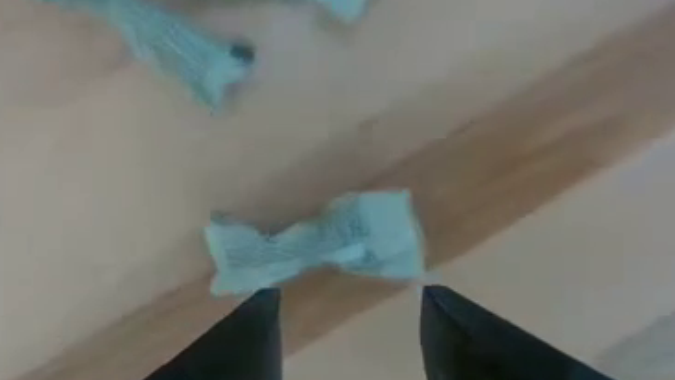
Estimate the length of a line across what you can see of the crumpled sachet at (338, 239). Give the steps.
Real size ≈ 5.3 cm
Opposite edges: (209, 251), (420, 233)
Apparent size = √((420 − 209)² + (251 − 233)²) = 212 px
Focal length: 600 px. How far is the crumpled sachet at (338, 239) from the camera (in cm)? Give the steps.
Depth = focal length × real size ÷ apparent size = 600 × 5.3 ÷ 212 = 15.0 cm
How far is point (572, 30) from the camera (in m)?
0.145
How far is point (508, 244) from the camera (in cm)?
15.6
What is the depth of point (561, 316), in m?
0.159
